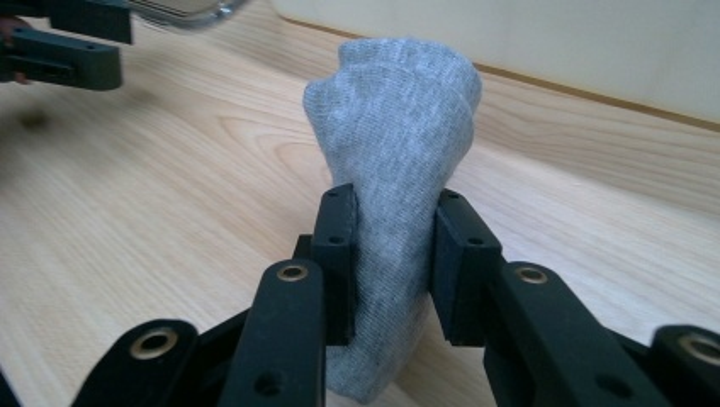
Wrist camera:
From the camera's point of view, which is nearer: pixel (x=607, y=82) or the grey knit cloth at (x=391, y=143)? grey knit cloth at (x=391, y=143)
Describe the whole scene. Two black gripper jaws pinch a soft grey fabric item in the middle of the view. Below is a light wood-grain surface that meets a plain off-white panel at the back. At the upper left, another black mechanical part and the edge of a clear, shiny object are partly in view.
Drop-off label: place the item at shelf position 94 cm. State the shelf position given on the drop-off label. 94 cm
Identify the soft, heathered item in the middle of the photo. It is a grey knit fabric item, possibly a rolled or folded sock.
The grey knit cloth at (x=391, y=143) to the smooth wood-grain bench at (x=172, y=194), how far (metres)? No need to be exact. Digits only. 0.13
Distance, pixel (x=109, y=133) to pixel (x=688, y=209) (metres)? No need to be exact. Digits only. 0.28
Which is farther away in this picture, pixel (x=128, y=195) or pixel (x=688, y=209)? pixel (x=128, y=195)
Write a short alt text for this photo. A black robot gripper holds a bundled grey knit fabric item above a pale wood-grain surface.
